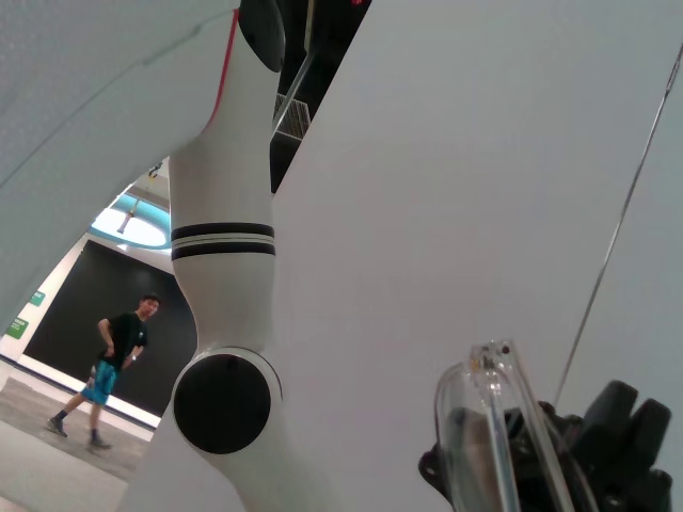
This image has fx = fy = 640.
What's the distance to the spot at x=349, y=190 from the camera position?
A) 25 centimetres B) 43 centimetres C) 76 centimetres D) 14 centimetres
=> C
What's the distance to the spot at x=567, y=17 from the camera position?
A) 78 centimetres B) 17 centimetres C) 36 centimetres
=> A
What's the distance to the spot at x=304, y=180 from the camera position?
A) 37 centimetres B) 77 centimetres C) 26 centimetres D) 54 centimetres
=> B
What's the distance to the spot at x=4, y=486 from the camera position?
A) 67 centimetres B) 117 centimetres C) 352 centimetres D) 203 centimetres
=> C
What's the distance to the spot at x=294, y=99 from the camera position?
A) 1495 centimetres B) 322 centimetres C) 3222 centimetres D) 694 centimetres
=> B
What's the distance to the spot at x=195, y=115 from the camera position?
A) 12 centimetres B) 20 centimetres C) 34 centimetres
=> C
